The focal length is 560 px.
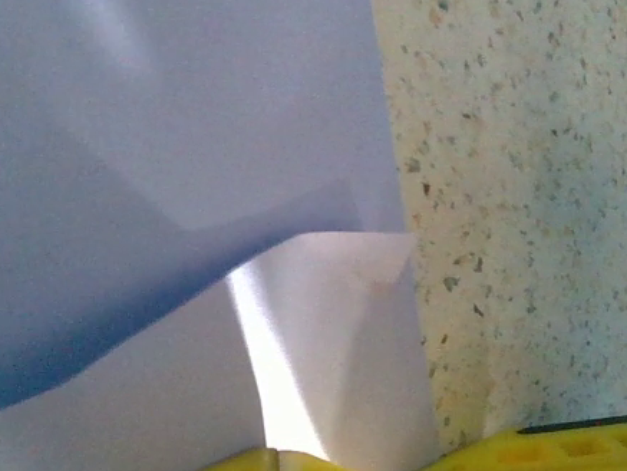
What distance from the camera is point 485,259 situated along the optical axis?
126 millimetres

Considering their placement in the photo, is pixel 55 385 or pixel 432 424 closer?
pixel 55 385

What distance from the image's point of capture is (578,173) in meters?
0.148

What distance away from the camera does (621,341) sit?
17.0cm

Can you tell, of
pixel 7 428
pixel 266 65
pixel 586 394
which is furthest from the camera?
pixel 586 394

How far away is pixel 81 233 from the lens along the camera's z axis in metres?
0.072

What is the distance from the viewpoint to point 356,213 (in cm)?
10.2

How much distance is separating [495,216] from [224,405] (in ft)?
0.247

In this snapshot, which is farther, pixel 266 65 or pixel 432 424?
pixel 432 424

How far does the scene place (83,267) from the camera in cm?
7.2

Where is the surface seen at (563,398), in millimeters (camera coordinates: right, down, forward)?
(66, 44, 151)

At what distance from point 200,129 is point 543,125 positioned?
0.295 ft

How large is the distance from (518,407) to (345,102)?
88 millimetres

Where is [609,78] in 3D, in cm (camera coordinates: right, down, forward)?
(7.7, -4.1, 15.4)

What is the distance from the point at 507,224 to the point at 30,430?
0.105 m

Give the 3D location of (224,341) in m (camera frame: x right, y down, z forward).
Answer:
(-0.014, 0.016, 0.084)

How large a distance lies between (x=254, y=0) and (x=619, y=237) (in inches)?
5.01

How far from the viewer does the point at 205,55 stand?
0.270 ft

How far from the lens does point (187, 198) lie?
8.1 centimetres

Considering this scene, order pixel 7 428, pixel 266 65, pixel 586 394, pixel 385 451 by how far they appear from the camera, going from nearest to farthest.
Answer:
pixel 7 428 < pixel 266 65 < pixel 385 451 < pixel 586 394

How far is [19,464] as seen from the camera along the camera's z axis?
2.60 inches

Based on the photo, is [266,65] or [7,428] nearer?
[7,428]

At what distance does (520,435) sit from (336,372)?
0.174 feet
